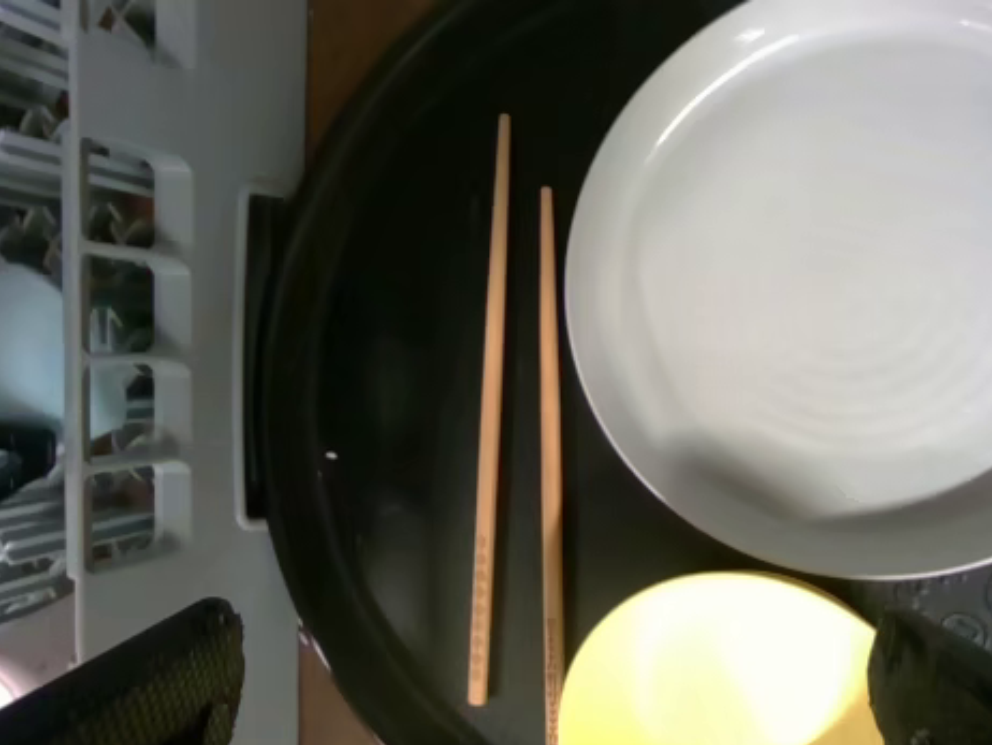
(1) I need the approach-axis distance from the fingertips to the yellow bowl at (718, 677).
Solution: The yellow bowl at (718, 677) is 11.4 cm ahead.
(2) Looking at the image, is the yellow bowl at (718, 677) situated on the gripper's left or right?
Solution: I'm going with right.
